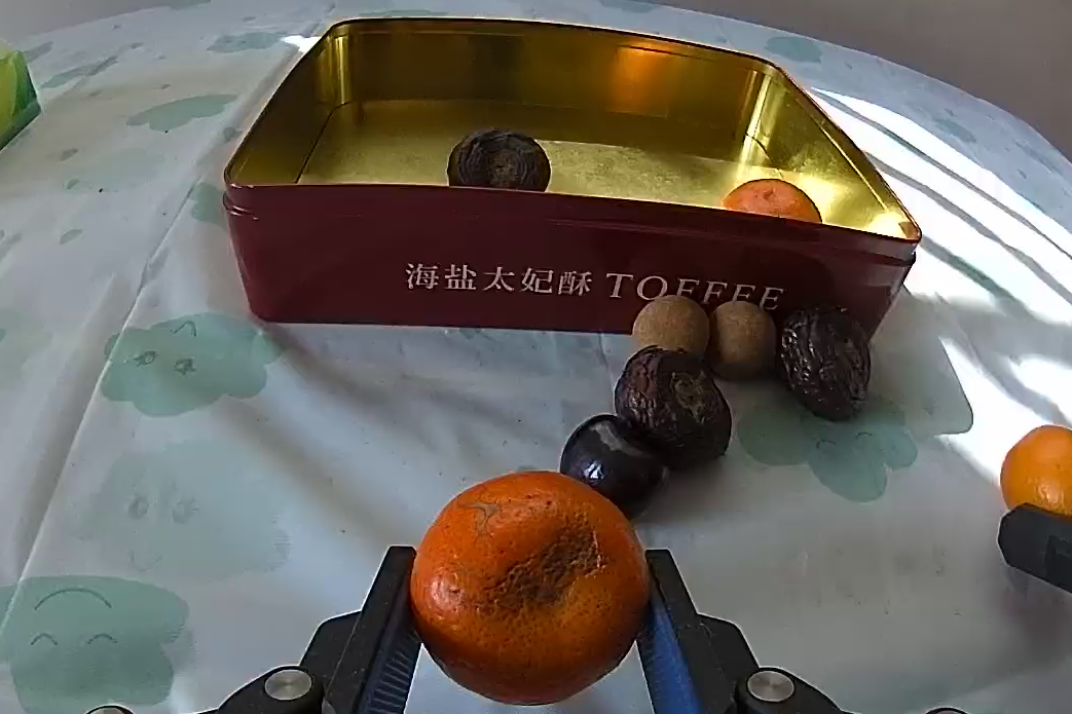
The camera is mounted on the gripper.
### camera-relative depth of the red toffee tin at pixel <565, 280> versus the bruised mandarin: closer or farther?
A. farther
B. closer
A. farther

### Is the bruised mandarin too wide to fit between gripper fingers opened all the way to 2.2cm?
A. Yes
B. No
A. Yes

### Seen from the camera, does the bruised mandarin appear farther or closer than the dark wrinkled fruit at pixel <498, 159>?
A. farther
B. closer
B. closer

